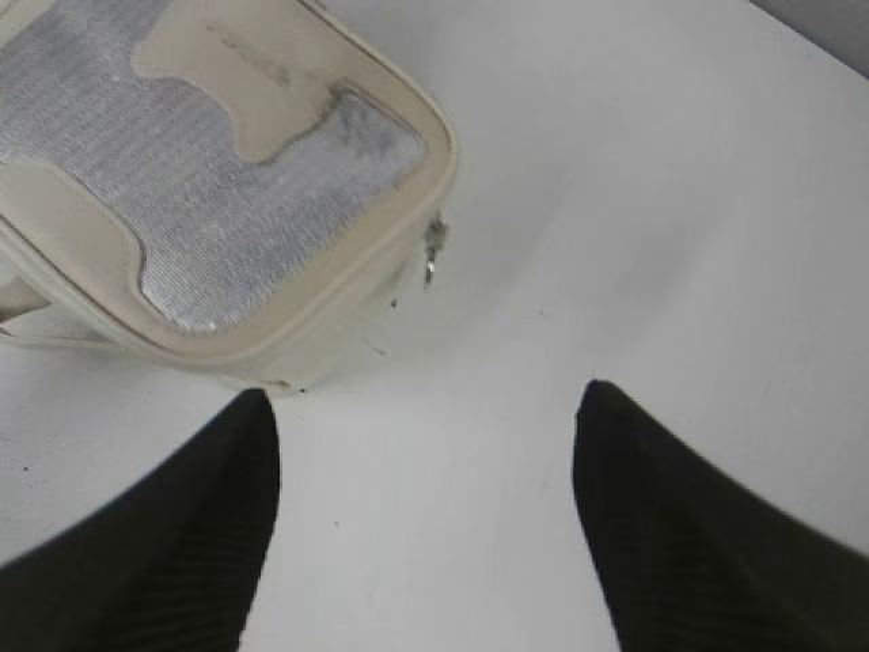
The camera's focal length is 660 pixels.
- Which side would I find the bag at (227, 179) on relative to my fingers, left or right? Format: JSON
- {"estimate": "left"}
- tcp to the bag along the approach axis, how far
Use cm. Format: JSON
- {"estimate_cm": 13.1}
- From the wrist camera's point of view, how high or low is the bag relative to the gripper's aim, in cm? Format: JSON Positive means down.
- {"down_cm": -1.6}
